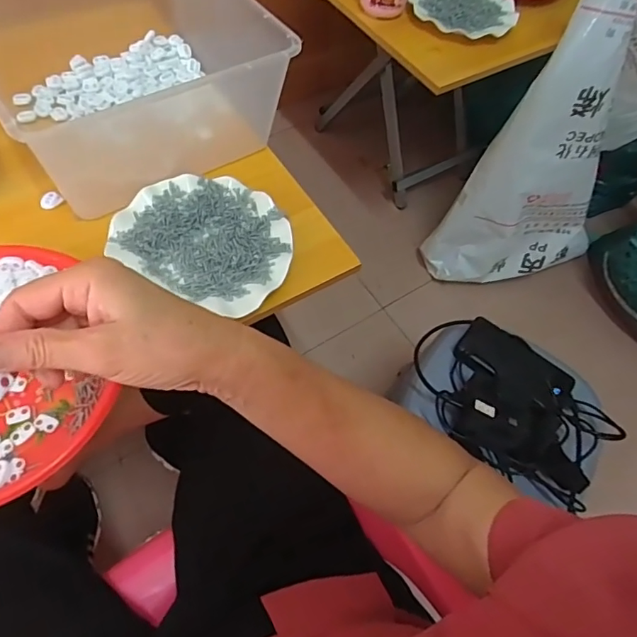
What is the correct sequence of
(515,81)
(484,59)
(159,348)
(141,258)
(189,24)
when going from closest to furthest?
(159,348)
(141,258)
(189,24)
(484,59)
(515,81)

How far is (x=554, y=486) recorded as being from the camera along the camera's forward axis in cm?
62.5

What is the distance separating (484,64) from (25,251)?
26.28 inches

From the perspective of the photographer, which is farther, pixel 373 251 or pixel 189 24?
pixel 373 251

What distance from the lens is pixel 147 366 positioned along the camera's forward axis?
0.262 meters

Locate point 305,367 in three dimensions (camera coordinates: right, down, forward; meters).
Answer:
(-0.008, 0.029, 0.314)

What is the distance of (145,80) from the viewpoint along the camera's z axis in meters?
0.630

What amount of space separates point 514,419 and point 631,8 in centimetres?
57.2

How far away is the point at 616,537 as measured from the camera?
0.271 metres

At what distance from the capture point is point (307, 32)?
1106 millimetres

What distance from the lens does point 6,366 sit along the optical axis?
0.826 feet

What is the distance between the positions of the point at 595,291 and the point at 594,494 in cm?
58.6

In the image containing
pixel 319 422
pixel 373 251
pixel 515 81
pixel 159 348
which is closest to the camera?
pixel 159 348

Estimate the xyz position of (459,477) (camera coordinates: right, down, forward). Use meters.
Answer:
(0.095, 0.105, 0.350)

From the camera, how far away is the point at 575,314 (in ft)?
3.798

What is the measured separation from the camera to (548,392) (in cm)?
66.7

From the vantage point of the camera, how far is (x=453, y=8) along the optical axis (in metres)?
0.769

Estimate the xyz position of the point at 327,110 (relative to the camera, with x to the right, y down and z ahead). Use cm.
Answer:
(2.3, -52.4, 121.2)

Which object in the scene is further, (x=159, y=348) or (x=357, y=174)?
(x=357, y=174)

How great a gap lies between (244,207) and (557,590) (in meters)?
0.435

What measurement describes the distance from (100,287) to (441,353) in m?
0.561

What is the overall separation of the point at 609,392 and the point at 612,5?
0.848 meters

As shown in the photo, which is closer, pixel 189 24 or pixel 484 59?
pixel 189 24
